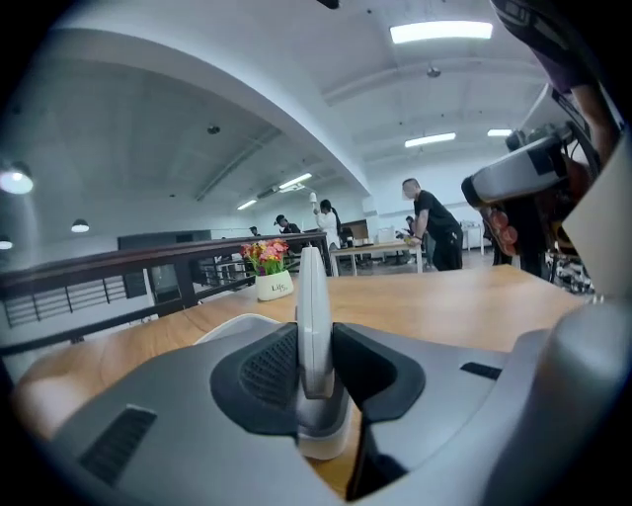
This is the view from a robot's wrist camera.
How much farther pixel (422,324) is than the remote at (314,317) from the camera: 12 centimetres.
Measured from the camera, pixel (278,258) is 45 centimetres away.
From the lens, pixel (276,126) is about 131 centimetres away.
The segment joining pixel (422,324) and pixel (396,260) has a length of 458 centimetres.
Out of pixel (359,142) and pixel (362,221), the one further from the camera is pixel (362,221).
